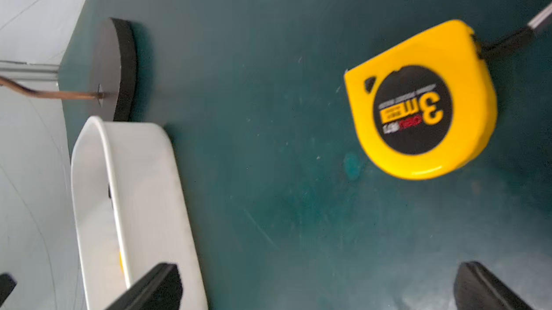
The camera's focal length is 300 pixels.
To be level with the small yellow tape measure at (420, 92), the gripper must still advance 0.049 m.
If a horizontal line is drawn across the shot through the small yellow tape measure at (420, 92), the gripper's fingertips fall below it.
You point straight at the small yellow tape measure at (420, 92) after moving 0.044 m right and 0.043 m up.
